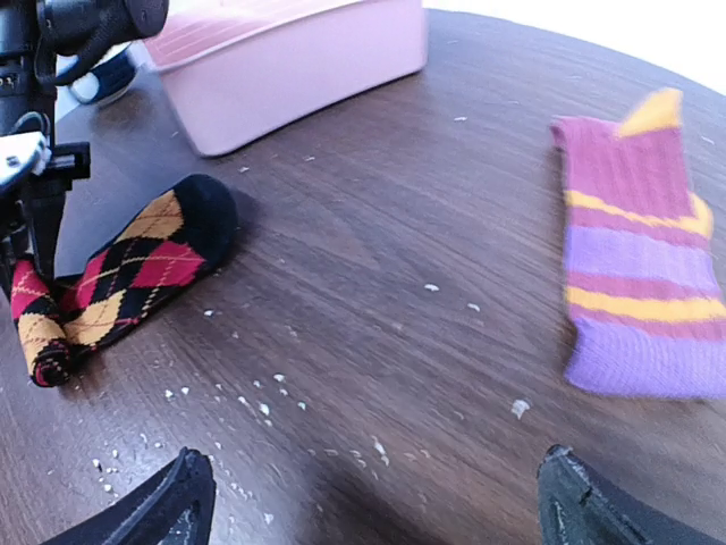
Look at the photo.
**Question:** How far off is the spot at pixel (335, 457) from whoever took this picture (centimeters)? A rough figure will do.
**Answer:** The spot at pixel (335, 457) has a depth from the camera of 13 cm.

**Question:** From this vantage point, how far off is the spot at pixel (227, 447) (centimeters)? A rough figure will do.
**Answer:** In this image, the depth of the spot at pixel (227, 447) is roughly 14 cm.

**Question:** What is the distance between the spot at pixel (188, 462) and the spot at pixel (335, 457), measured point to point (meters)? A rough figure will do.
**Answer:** A string stretched from the spot at pixel (188, 462) to the spot at pixel (335, 457) would measure 0.06 m.

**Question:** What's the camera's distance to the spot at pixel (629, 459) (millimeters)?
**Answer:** The spot at pixel (629, 459) has a depth from the camera of 112 mm.

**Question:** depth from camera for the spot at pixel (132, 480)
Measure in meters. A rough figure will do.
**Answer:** From the viewpoint of this photo, the spot at pixel (132, 480) is 0.13 m away.

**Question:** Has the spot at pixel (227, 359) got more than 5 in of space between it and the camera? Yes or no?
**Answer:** Yes.

